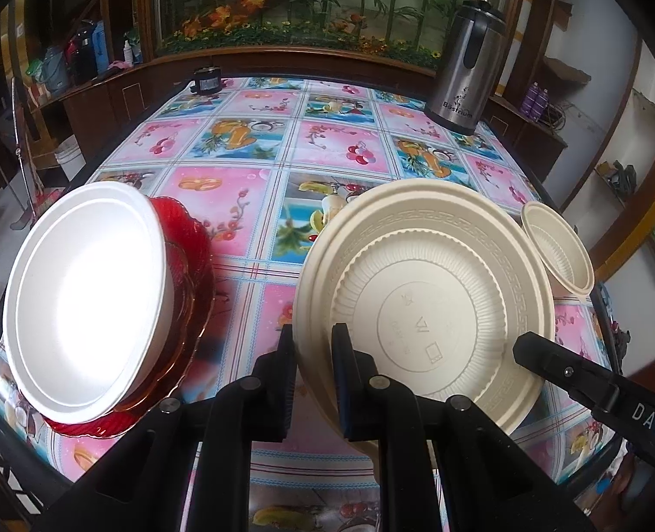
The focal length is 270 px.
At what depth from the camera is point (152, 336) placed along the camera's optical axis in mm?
94

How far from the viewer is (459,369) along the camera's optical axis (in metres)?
0.144

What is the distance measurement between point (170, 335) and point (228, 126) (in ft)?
1.137

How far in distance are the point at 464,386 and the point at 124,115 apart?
1698mm

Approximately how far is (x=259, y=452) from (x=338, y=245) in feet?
0.451

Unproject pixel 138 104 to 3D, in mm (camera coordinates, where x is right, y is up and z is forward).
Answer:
(-1017, 884, 982)

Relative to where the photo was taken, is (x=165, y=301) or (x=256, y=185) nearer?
(x=165, y=301)

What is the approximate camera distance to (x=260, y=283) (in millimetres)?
211

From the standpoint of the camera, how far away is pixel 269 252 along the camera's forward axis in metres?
0.229

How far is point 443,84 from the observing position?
16.46 inches

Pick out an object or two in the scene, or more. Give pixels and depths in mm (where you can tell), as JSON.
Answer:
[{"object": "steel thermos jug", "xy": [469, 69], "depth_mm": 355}, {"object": "red glass plate", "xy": [188, 255]}, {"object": "white bowl", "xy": [88, 299], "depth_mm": 146}, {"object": "cream plastic plate", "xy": [426, 308], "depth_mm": 156}]

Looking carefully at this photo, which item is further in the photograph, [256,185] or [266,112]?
[266,112]

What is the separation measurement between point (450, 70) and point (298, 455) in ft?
2.063

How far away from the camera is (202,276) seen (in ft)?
0.533

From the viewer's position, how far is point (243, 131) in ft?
1.144

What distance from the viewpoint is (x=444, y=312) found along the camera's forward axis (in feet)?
0.512

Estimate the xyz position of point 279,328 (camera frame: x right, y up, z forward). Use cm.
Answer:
(-3.5, -4.6, 19.2)
